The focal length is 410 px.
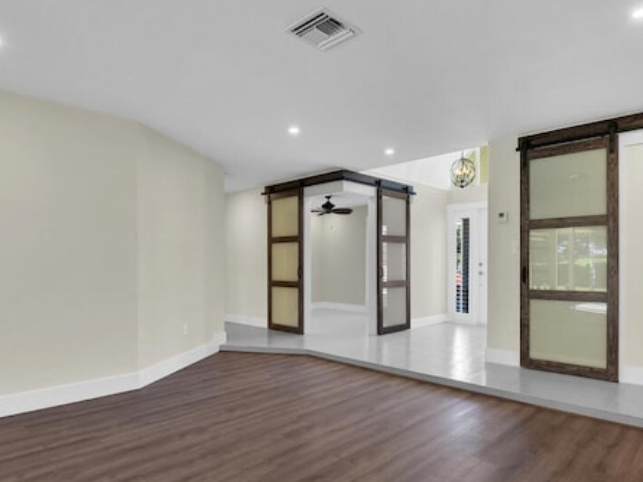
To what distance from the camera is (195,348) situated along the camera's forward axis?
5299 millimetres

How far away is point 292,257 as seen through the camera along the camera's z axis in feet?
23.0

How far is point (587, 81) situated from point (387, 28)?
74.3 inches

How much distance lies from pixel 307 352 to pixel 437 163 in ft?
15.0

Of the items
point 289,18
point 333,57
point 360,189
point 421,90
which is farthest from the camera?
point 360,189

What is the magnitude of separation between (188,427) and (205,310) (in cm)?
258

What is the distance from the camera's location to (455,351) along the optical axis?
5495 mm

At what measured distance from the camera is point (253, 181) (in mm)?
7397

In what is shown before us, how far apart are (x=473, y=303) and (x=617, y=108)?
4.67 metres

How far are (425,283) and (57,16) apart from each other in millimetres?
6705

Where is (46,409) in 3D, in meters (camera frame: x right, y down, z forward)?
(-2.42, 1.49, 3.52)

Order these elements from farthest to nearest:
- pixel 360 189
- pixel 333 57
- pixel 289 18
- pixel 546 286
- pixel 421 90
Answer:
pixel 360 189 > pixel 546 286 > pixel 421 90 > pixel 333 57 > pixel 289 18

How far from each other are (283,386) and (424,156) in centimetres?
358

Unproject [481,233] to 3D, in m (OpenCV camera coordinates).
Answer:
(3.11, -0.13, 8.07)

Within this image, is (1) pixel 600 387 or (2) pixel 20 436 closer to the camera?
(2) pixel 20 436

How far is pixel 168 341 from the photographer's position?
4730 millimetres

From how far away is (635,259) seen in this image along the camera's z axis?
412cm

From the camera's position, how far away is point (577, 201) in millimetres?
4468

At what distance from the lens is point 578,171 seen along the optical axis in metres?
4.47

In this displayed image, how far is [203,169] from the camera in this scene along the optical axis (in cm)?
567

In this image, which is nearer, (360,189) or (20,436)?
(20,436)

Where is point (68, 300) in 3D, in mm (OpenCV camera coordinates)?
(-2339, 563, 3765)

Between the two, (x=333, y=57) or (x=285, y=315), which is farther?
(x=285, y=315)
